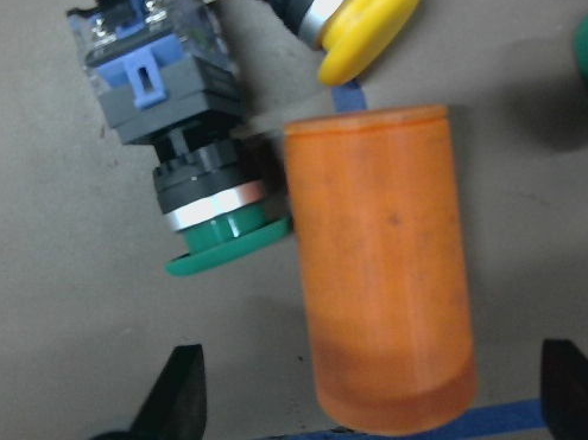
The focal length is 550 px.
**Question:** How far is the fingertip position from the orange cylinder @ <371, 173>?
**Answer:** 2.4 inches.

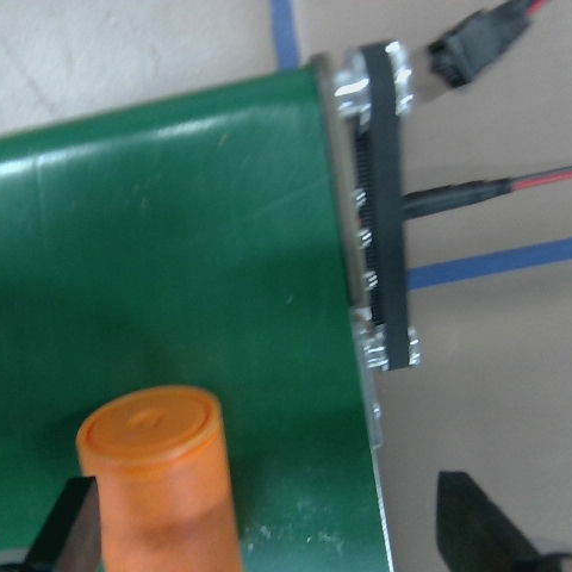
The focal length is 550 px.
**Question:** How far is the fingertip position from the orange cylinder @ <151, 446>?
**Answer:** 1.4 inches.

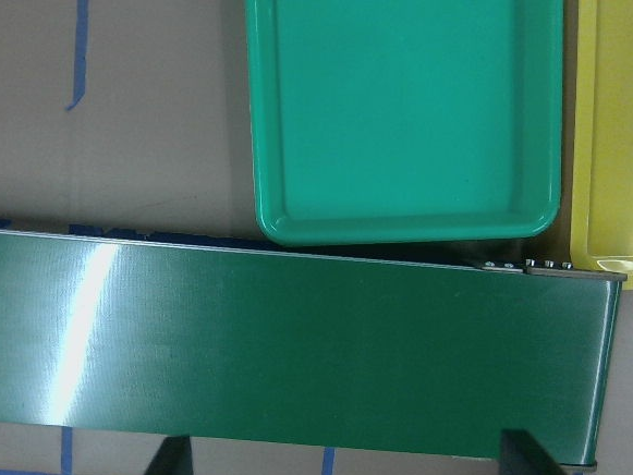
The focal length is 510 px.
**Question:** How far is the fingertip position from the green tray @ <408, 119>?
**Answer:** 13.1 inches.

